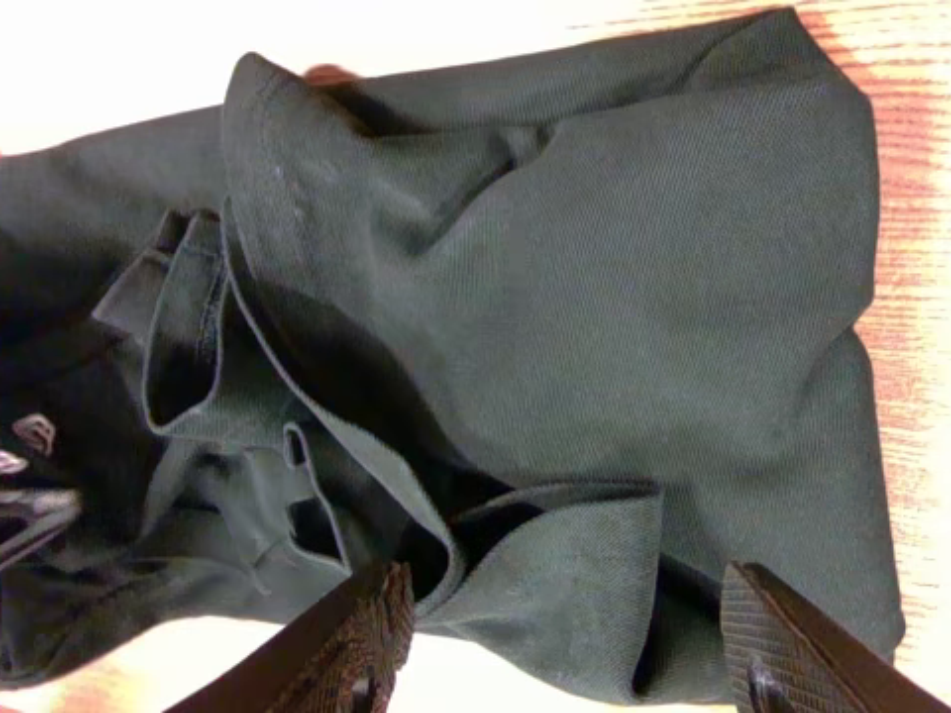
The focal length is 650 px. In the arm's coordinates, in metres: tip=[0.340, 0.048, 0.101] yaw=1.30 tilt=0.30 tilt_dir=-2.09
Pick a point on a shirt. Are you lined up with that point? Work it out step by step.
Shirt: at (593, 298)
Where the gripper would land: (658, 381)
Error right in the picture ~ -0.018 m
Error up in the picture ~ 0.021 m
Picture right, in the arm's axes = (cos(yaw), sin(yaw)) = (cos(1.30), sin(1.30)) = (0.267, 0.964)
Picture up, in the arm's axes = (-sin(yaw), cos(yaw)) = (-0.964, 0.267)
Move = error right * picture right + error up * picture up = -0.018 * (0.267, 0.964) + 0.021 * (-0.964, 0.267) = (-0.025, -0.012) m
New position = tip + move = (0.340, 0.048) + (-0.025, -0.012) = (0.315, 0.036) m
Distance to move = sqrt((-0.025)**2 + (-0.012)**2) = 0.028 m
Lined up (within 0.02 m)? 0.028 >= 0.02, so no
